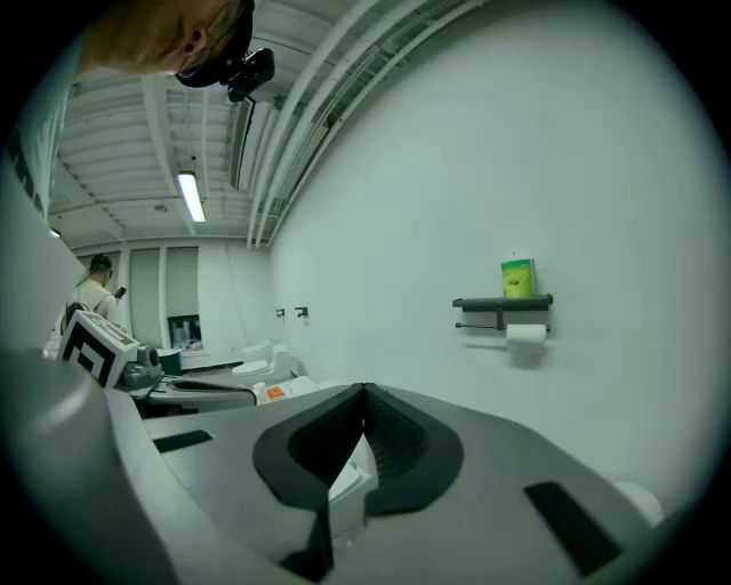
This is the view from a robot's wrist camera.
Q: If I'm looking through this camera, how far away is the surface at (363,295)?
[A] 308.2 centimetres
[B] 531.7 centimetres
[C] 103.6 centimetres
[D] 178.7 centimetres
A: [C] 103.6 centimetres
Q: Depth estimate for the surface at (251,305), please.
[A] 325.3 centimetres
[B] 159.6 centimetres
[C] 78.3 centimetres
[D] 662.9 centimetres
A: [A] 325.3 centimetres
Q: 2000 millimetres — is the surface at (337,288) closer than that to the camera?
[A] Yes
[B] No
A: [A] Yes
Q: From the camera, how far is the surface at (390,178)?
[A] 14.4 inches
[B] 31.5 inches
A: [B] 31.5 inches
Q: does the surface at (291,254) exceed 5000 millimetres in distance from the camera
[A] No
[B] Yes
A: [A] No
